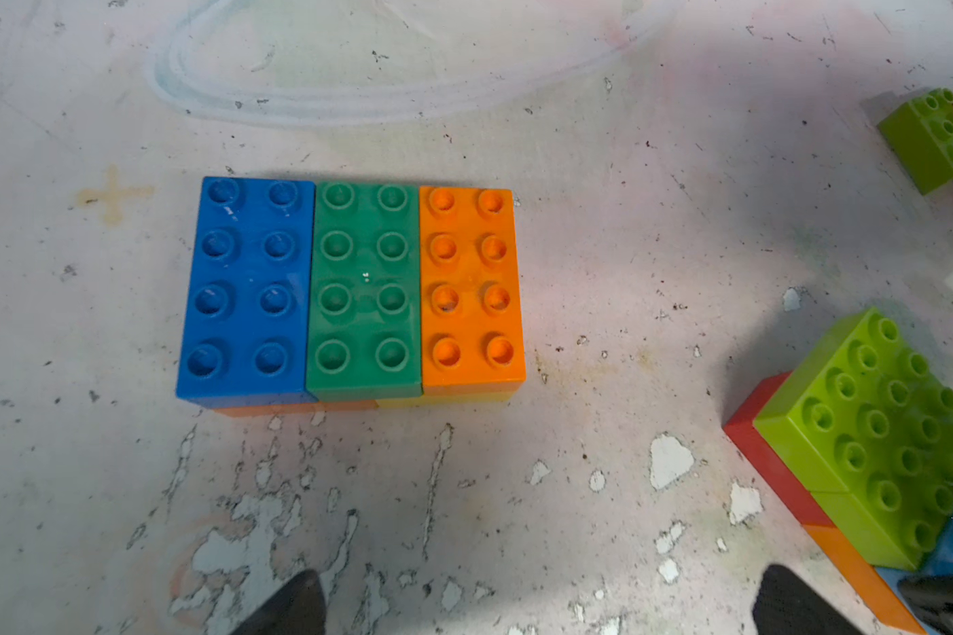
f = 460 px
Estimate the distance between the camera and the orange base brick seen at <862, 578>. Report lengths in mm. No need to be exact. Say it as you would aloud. one hundred seventy-two millimetres
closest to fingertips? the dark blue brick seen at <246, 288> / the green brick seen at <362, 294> the green brick
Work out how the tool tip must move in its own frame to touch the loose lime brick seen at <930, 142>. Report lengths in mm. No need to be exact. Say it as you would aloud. two hundred eleven millimetres to the right, fifty-four millimetres up, one hundred ninety-eight millimetres forward
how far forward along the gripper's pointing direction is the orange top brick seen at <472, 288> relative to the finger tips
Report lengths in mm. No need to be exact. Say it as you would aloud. seventy-two millimetres
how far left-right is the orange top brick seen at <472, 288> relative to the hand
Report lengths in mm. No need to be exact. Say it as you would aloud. twenty-two millimetres to the left
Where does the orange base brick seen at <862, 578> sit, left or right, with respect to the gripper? right
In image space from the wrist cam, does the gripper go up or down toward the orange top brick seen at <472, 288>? up
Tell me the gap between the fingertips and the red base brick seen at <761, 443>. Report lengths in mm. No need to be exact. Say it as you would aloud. one hundred fifteen millimetres
